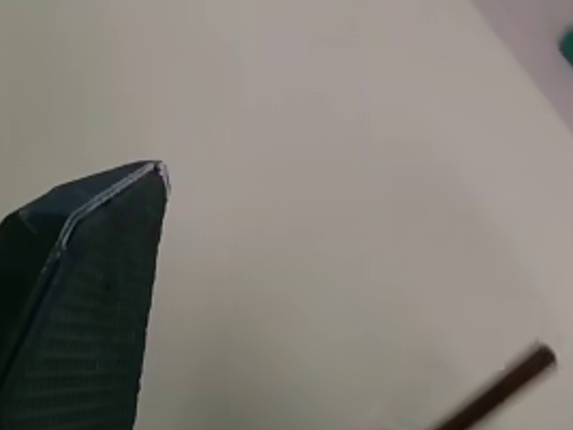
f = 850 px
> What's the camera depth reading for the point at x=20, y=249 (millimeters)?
75 mm
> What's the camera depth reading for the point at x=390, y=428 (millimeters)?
305 mm
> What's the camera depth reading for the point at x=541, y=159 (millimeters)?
480 mm
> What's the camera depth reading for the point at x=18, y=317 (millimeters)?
68 mm
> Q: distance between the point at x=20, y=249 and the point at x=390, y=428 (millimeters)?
248 mm
